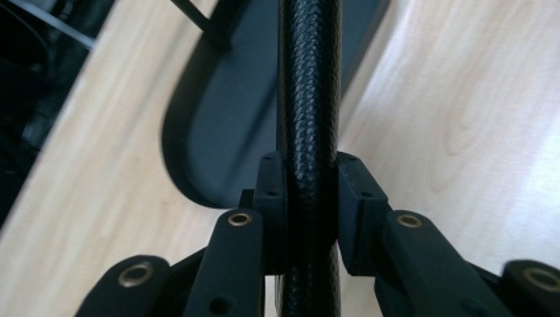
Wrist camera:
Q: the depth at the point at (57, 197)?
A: 36.7 centimeters.
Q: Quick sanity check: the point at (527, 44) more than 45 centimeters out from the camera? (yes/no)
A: No.
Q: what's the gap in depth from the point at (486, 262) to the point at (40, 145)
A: 111.1 centimeters.
